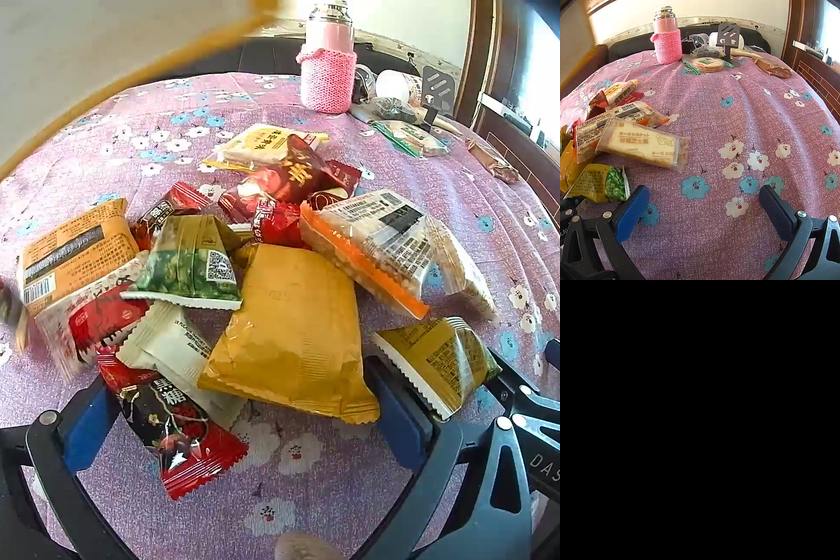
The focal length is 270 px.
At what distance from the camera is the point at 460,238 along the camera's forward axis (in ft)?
0.609

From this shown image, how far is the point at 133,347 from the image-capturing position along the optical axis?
0.283ft

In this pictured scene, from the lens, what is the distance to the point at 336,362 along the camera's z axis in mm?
88

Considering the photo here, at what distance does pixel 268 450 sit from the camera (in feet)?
0.300

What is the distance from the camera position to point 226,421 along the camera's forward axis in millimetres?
92

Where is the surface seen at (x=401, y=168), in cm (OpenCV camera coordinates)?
(12.9, -11.4, 23.7)

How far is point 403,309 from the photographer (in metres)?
0.095

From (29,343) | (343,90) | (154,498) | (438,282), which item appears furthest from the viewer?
(343,90)

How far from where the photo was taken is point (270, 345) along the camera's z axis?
8.8cm

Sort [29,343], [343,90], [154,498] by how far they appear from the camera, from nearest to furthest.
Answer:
[154,498] < [29,343] < [343,90]

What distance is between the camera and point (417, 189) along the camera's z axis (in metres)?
0.217

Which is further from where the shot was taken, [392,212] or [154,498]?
[392,212]

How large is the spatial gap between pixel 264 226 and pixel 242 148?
0.365 ft

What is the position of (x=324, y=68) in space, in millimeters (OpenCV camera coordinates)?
(71, -284, 273)

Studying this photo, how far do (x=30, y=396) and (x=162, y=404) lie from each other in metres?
0.089

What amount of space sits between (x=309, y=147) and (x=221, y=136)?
128 millimetres

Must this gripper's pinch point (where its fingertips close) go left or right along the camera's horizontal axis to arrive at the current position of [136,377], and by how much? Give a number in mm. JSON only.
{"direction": "left", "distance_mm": 33}

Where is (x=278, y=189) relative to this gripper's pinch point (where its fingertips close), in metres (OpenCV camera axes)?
(0.017, -0.087, 0.015)

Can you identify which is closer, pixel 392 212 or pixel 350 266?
pixel 350 266

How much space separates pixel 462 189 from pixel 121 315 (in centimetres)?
33.2

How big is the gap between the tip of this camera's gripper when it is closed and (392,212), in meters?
0.114

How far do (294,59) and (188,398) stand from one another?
1.462 metres

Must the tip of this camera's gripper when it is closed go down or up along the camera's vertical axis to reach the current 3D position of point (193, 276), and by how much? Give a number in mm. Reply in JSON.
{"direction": "up", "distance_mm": 37}

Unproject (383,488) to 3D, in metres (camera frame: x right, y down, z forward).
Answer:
(0.049, 0.089, 0.082)

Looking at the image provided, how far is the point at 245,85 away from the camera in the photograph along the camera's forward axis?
406 millimetres

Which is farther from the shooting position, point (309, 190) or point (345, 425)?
point (309, 190)

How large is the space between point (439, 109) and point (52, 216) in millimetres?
501
